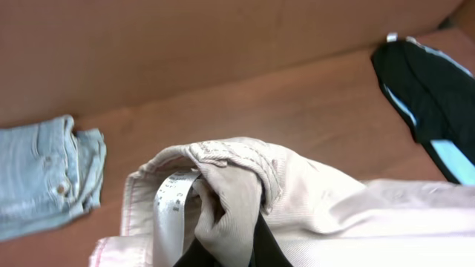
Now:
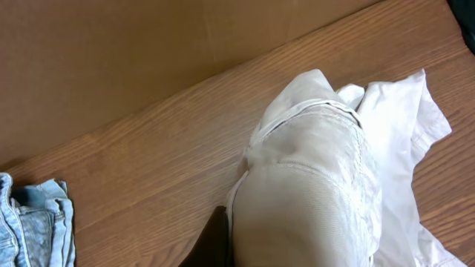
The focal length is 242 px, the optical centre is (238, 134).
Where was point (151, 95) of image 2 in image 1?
[176, 88]
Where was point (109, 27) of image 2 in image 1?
[172, 37]
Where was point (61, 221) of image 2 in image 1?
[97, 156]
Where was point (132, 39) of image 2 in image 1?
[180, 47]
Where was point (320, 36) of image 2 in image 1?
[292, 73]
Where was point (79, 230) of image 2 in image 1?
[107, 166]
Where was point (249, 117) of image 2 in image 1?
[237, 113]
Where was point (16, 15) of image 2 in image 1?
[136, 23]
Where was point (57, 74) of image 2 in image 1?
[134, 57]
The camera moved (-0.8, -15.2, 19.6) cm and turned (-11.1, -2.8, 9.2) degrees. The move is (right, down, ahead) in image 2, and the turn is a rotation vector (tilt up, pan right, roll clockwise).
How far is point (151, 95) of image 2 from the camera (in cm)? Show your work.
Match in image 1: (176, 88)
Lens distortion: small
Without the rotation = (176, 88) rotated by (11.1, 2.8, -9.2) degrees = (175, 48)
Disparity in y = 48 − 95 = -47 px
Pixels from centre = 48 − 134 = -86 px
Depth = (focal length × move down − pixels from centre × move ahead) ÷ disparity = (242 × (-15.2) − (-86) × 19.6) ÷ (-47) = (-3678.4 − (-1685.6)) ÷ (-47) = -1992.8 ÷ (-47) = 42.4 cm
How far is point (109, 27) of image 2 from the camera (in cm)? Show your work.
Match in image 1: (172, 37)
Lens distortion: small
Without the rotation = (172, 37) rotated by (11.1, 2.8, -9.2) degrees = (159, -8)
Disparity in x = 159 − 109 = 50 px
Pixels from centre = 159 − 238 = -79 px
Depth = (focal length × move right − pixels from centre × move ahead) ÷ disparity = (242 × (-0.8) − (-79) × 19.6) ÷ 50 = (-193.6 − (-1548.4)) ÷ 50 = 1354.8 ÷ 50 = 27.1 cm
